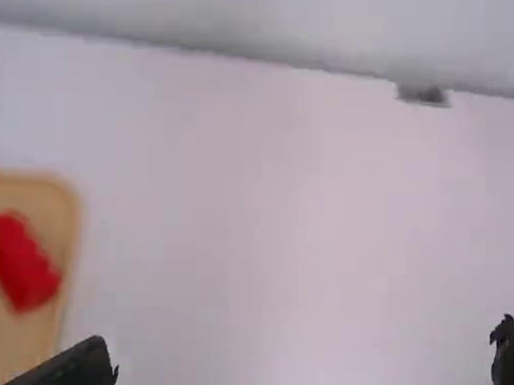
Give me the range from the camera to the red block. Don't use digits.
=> twenty-six centimetres
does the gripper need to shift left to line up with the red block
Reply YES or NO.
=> YES
